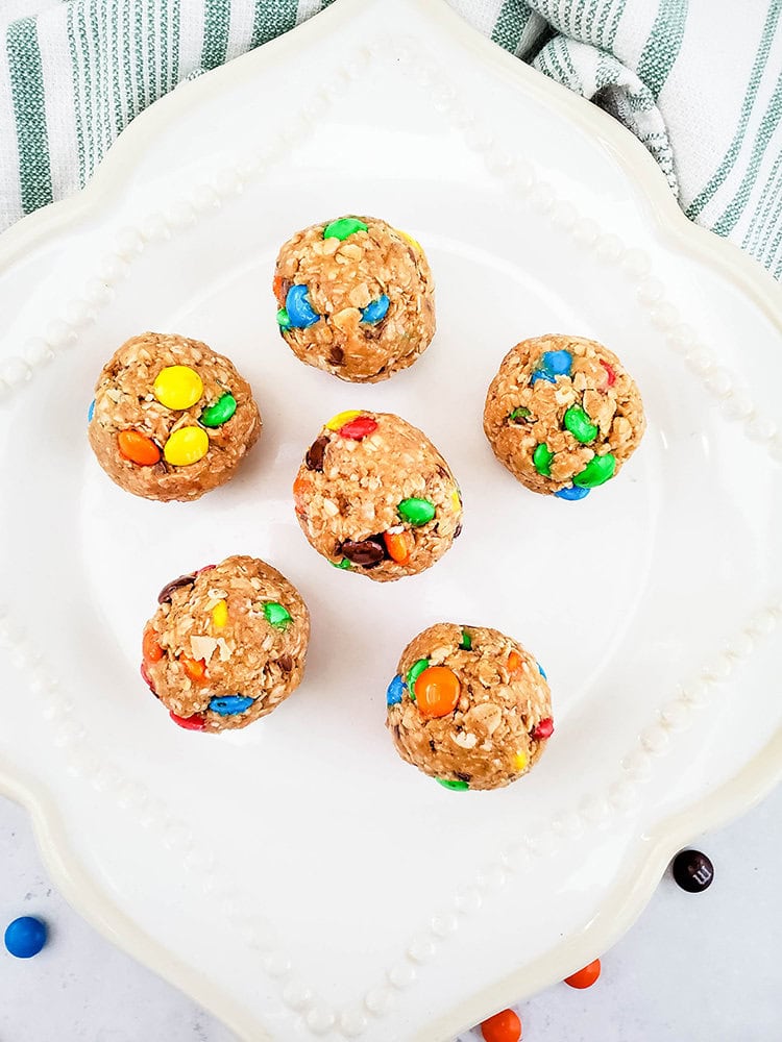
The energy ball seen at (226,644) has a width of 3.8 centimetres.
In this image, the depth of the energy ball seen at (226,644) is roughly 31.1 centimetres.
